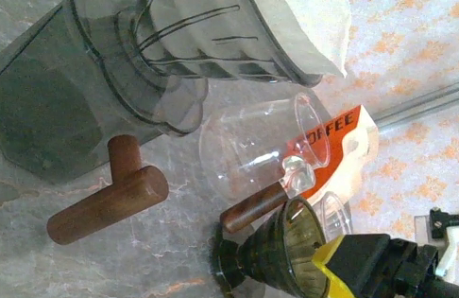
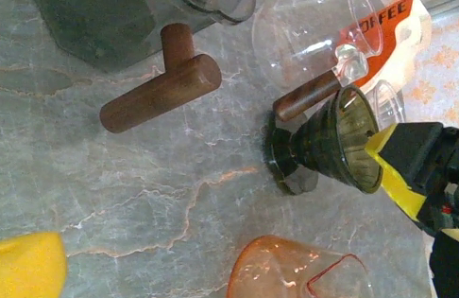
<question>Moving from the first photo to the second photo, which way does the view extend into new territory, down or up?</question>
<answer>Down</answer>
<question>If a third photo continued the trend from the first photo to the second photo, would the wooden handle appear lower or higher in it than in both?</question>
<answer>Higher</answer>
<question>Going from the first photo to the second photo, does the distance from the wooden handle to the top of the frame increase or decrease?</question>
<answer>Decrease</answer>
